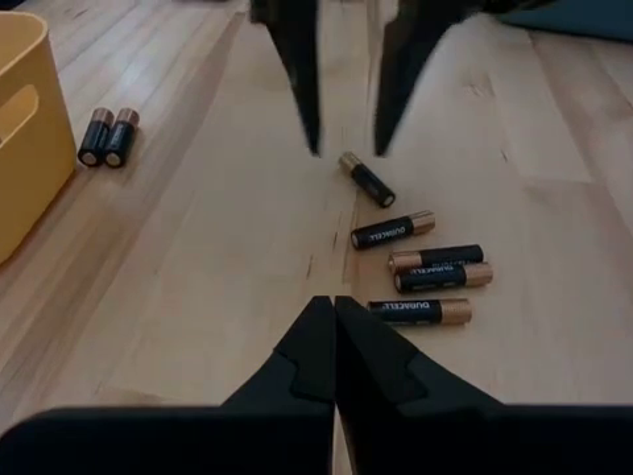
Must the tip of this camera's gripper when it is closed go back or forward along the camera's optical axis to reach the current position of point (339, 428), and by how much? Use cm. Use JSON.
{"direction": "forward", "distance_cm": 4.4}

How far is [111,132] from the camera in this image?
26.2 cm

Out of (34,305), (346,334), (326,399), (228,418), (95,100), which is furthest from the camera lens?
(95,100)

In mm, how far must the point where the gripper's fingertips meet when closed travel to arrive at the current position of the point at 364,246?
105

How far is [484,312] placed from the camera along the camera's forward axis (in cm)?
19.1

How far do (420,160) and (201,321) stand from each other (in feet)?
0.533

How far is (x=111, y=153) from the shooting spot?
249 mm

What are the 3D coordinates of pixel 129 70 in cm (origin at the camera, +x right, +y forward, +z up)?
(-15.4, 34.3, 13.8)

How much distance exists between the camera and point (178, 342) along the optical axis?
0.578ft

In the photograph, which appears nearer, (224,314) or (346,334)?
(346,334)

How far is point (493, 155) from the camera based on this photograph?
0.886ft

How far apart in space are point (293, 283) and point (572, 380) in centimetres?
11.9

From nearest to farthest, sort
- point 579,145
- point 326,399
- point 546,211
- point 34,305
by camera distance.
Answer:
point 326,399
point 34,305
point 546,211
point 579,145

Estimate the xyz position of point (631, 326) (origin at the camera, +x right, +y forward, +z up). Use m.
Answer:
(0.133, 0.188, -0.038)

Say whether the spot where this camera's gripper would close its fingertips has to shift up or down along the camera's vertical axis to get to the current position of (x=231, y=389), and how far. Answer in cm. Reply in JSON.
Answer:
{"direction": "down", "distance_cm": 3.9}

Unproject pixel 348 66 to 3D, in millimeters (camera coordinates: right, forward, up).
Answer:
(26, 350, 139)

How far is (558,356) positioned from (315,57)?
16.3 centimetres

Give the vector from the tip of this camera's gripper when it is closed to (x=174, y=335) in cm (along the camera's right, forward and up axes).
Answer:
(-6.4, 6.8, -2.2)

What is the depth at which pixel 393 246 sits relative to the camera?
0.216m

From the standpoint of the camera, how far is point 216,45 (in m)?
0.377

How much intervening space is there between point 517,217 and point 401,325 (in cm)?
9.8

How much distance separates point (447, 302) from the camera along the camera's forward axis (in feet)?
0.600

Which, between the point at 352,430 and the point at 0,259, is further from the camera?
the point at 0,259

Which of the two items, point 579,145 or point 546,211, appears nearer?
point 546,211

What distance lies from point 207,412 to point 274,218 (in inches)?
7.71

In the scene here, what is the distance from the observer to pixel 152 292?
7.60 inches

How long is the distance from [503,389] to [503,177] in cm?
13.4
